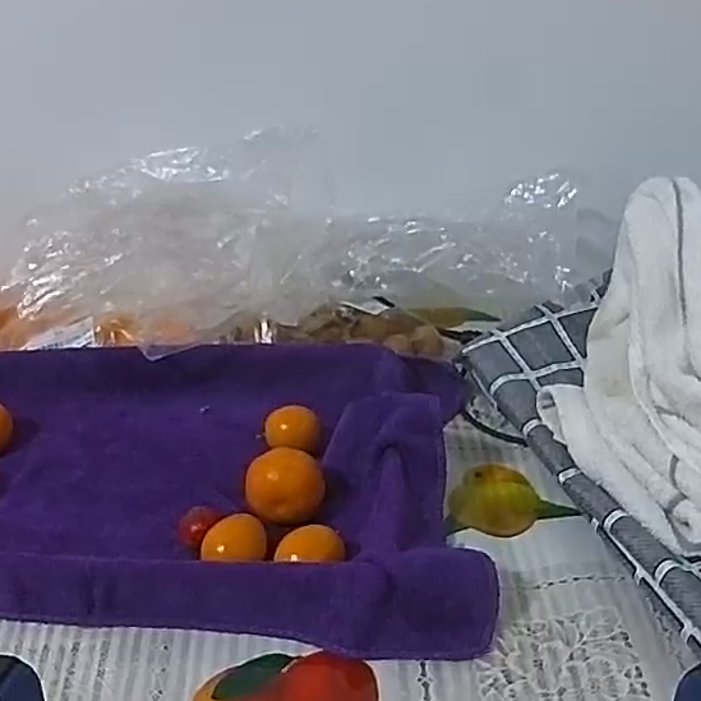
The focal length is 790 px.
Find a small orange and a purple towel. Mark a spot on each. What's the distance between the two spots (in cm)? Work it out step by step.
Small orange: at (282, 482), depth: about 41.0 cm
Purple towel: at (70, 534), depth: about 42.5 cm
Offset in the image plane: about 12.8 cm
Depth offset = 42.5 - 41.0 = 1.5 cm
Straight-line distance = sqrt(offset in the image plane^2 + depth offset^2) = sqrt(12.8^2 + 1.5^2) = 12.9 cm
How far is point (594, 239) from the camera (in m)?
0.519
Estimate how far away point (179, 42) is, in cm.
52.4
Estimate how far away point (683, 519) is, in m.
0.372
